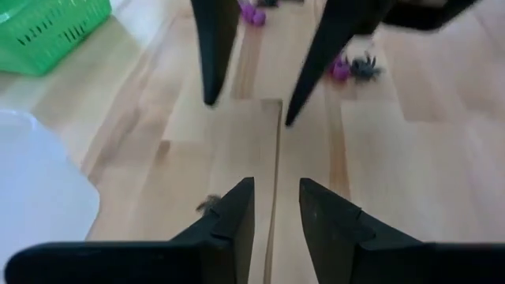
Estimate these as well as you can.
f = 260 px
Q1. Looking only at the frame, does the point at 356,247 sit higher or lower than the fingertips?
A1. lower

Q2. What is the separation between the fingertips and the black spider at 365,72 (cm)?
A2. approx. 14.8 centimeters

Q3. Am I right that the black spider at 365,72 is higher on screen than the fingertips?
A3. yes

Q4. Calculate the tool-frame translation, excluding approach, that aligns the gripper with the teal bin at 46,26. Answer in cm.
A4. 20.7 centimeters to the left; 7.8 centimeters up

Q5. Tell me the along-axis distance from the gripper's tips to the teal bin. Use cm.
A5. approx. 16.5 centimeters

